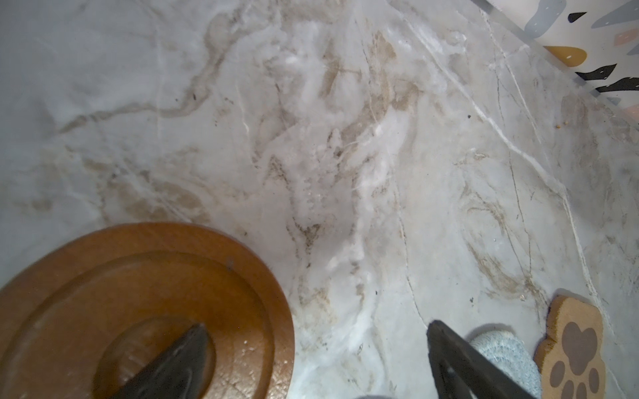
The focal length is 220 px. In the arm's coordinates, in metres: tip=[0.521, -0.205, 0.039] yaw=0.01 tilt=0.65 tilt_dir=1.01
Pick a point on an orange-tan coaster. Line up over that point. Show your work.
Orange-tan coaster: pixel (569, 360)
Going straight down, the gripper lands at: (294, 317)
Gap right in the picture: about 0.262 m
Gap up in the picture: about -0.070 m
Picture right, in the arm's axes = (cos(yaw), sin(yaw)) = (cos(0.01), sin(0.01)) = (1.000, 0.010)
Picture up, in the arm's axes = (-sin(yaw), cos(yaw)) = (-0.010, 1.000)
Move = gap right * picture right + gap up * picture up = 0.262 * (1.000, 0.010) + (-0.070) * (-0.010, 1.000) = (0.263, -0.067) m
Goal = tip + move = (0.521, -0.205) + (0.263, -0.067) = (0.784, -0.272) m
Length of the move = sqrt(0.263^2 + (-0.067)^2) = 0.271 m
Lined up to begin with (within 0.02 m)? 0.271 >= 0.02, so no
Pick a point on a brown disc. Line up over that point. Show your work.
Brown disc: pixel (101, 305)
Going straight down, the gripper lands at: (294, 317)
Gap right in the picture: about -0.077 m
Gap up in the picture: about 0.019 m
Picture right, in the arm's axes = (cos(yaw), sin(yaw)) = (cos(0.01), sin(0.01)) = (1.000, 0.010)
Picture up, in the arm's axes = (-sin(yaw), cos(yaw)) = (-0.010, 1.000)
Move = gap right * picture right + gap up * picture up = -0.077 * (1.000, 0.010) + 0.019 * (-0.010, 1.000) = (-0.077, 0.018) m
Goal = tip + move = (0.521, -0.205) + (-0.077, 0.018) = (0.444, -0.187) m
Length of the move = sqrt((-0.077)^2 + 0.018^2) = 0.079 m
Lined up to begin with (within 0.02 m)? 0.079 >= 0.02, so no
